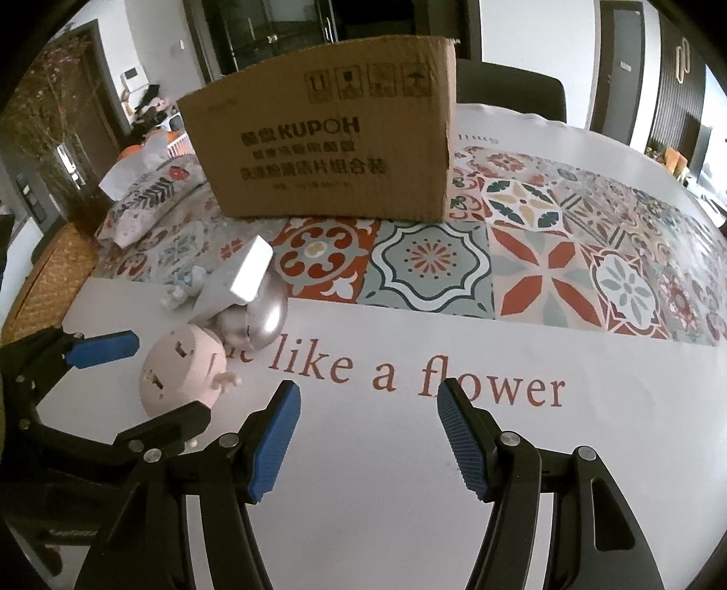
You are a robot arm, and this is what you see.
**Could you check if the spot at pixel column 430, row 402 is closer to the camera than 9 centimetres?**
no

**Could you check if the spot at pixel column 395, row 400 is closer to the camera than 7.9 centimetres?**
no

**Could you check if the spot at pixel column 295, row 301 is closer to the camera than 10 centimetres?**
no

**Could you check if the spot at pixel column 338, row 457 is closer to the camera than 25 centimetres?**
yes

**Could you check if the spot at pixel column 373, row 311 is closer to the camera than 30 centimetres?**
yes

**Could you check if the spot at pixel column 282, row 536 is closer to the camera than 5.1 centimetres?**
no

